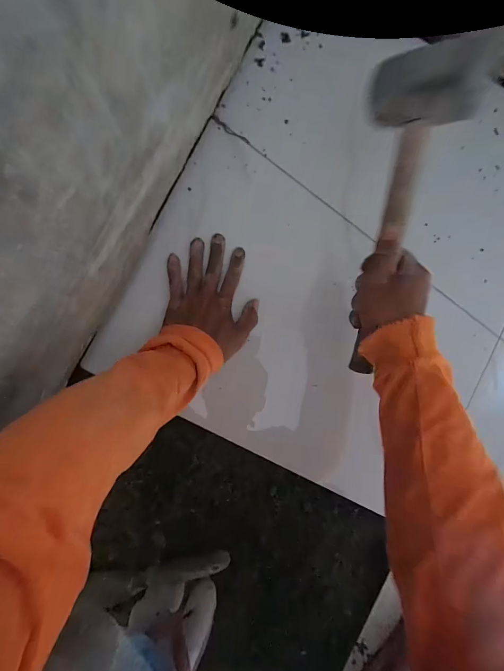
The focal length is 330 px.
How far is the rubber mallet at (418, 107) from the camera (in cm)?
32.1
